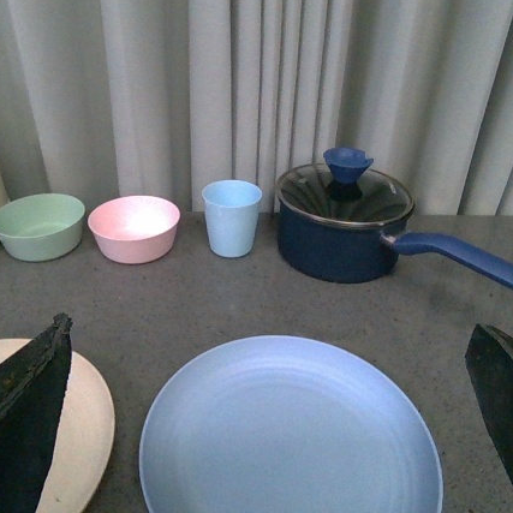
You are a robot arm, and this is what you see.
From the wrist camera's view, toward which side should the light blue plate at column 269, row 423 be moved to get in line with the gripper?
Left.
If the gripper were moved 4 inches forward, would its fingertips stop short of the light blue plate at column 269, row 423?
Yes.
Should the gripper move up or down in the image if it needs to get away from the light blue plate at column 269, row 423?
Up.
